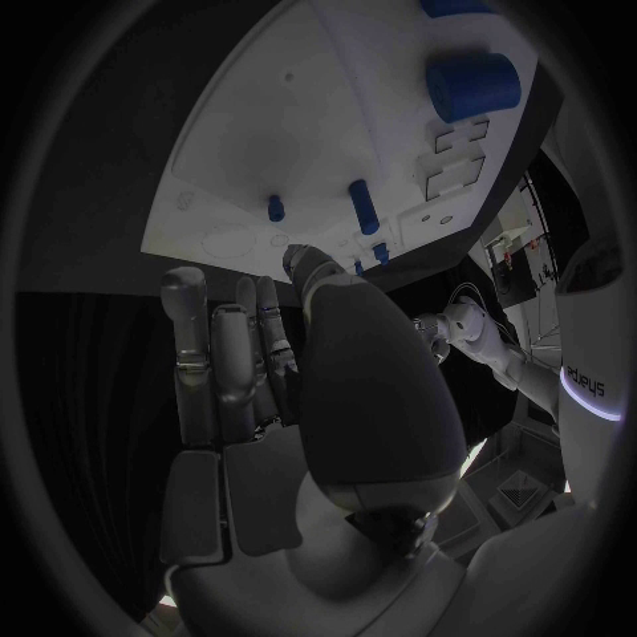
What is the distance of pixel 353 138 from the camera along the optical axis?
0.10 metres

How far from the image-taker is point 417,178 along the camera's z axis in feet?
0.48

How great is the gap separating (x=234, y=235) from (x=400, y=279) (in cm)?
56.3

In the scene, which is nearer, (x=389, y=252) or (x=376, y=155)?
(x=376, y=155)

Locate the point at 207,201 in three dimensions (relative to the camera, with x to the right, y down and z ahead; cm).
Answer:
(-8.9, -7.9, 12.2)

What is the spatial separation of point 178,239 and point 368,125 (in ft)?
0.64

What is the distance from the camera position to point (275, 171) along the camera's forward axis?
0.353 ft

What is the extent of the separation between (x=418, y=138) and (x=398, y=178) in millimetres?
46

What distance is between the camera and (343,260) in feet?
1.04

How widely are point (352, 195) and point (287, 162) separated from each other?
0.06m

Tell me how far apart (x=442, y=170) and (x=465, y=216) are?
0.20 meters

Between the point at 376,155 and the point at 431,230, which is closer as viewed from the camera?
the point at 376,155

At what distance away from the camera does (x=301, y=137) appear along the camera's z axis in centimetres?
8.9

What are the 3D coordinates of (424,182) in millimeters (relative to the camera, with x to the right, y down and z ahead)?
(106, -105, 134)

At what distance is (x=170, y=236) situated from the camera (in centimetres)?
13.9

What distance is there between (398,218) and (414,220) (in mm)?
29

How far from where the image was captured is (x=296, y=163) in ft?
0.35

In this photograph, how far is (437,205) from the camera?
186mm

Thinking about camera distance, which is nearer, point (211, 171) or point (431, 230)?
point (211, 171)

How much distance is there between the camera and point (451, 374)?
105.6 cm

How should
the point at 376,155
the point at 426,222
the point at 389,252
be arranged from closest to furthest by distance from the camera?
the point at 376,155 < the point at 426,222 < the point at 389,252

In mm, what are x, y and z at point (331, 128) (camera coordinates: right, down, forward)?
(11, -95, 87)

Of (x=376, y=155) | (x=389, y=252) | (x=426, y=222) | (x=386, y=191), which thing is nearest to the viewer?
(x=376, y=155)
